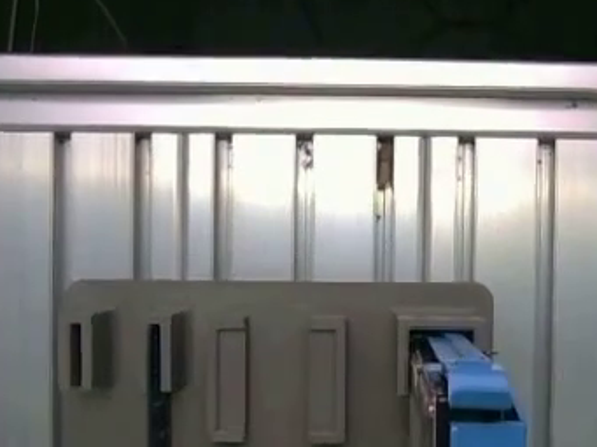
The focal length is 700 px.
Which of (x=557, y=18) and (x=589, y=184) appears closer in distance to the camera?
(x=589, y=184)

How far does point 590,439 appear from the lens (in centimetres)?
32.3

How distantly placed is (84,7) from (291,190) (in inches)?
40.27

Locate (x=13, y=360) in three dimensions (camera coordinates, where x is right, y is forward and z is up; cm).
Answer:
(-14.1, 36.1, -6.9)

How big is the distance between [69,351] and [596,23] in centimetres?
108.4

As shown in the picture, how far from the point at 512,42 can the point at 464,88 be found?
0.890 metres

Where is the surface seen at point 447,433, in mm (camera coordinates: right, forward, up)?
(40, 181, -57)

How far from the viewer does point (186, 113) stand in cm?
35.9

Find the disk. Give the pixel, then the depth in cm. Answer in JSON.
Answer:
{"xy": [468, 426], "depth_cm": 17.7}

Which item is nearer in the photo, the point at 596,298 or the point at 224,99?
the point at 596,298

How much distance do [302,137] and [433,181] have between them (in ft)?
0.226

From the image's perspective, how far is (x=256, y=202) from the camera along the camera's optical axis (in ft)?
1.151

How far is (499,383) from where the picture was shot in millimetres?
177

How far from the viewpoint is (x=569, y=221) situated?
33.1 cm

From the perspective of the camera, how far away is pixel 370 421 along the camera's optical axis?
12.89 inches

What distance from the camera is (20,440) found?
0.359 meters

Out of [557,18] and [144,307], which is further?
[557,18]

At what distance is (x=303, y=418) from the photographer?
332 millimetres
